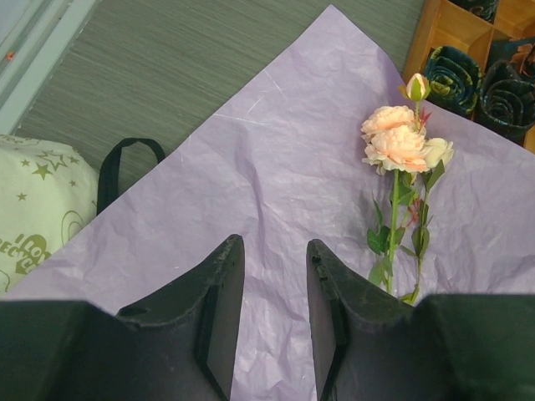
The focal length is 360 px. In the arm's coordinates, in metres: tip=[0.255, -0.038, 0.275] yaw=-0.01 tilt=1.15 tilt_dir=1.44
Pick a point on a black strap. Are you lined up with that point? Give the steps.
Black strap: at (108, 188)
Where the gripper would land if it went straight down: (214, 279)
Error right in the picture: about -0.109 m
Error up in the picture: about 0.082 m
Picture right, in the arm's axes = (cos(yaw), sin(yaw)) = (cos(-0.01), sin(-0.01)) = (1.000, -0.010)
Picture up, in the arm's axes = (-sin(yaw), cos(yaw)) = (0.010, 1.000)
Move = error right * picture right + error up * picture up = -0.109 * (1.000, -0.010) + 0.082 * (0.010, 1.000) = (-0.108, 0.083) m
Goal = tip + move = (0.255, -0.038) + (-0.108, 0.083) = (0.147, 0.045) m
Length of the move = sqrt((-0.108)^2 + 0.083^2) = 0.136 m
Lined up (within 0.02 m)? 0.136 >= 0.02, so no
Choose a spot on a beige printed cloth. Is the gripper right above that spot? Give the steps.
Beige printed cloth: at (12, 184)
Where the gripper would land if it went straight down: (214, 279)
Error right in the picture: about -0.171 m
Error up in the picture: about 0.066 m
Picture right, in the arm's axes = (cos(yaw), sin(yaw)) = (cos(-0.01), sin(-0.01)) = (1.000, -0.010)
Picture up, in the arm's axes = (-sin(yaw), cos(yaw)) = (0.010, 1.000)
Move = error right * picture right + error up * picture up = -0.171 * (1.000, -0.010) + 0.066 * (0.010, 1.000) = (-0.170, 0.068) m
Goal = tip + move = (0.255, -0.038) + (-0.170, 0.068) = (0.085, 0.030) m
Length of the move = sqrt((-0.170)^2 + 0.068^2) = 0.183 m
Lined up (within 0.02 m)? 0.183 >= 0.02, so no
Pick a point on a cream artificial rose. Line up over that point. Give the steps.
Cream artificial rose: at (395, 152)
Where the gripper would land if it went straight down: (214, 279)
Error right in the picture: about 0.183 m
Error up in the picture: about 0.135 m
Picture right, in the arm's axes = (cos(yaw), sin(yaw)) = (cos(-0.01), sin(-0.01)) = (1.000, -0.010)
Picture up, in the arm's axes = (-sin(yaw), cos(yaw)) = (0.010, 1.000)
Move = error right * picture right + error up * picture up = 0.183 * (1.000, -0.010) + 0.135 * (0.010, 1.000) = (0.184, 0.133) m
Goal = tip + move = (0.255, -0.038) + (0.184, 0.133) = (0.439, 0.095) m
Length of the move = sqrt(0.184^2 + 0.133^2) = 0.227 m
Lined up to begin with (within 0.02 m)? 0.227 >= 0.02, so no
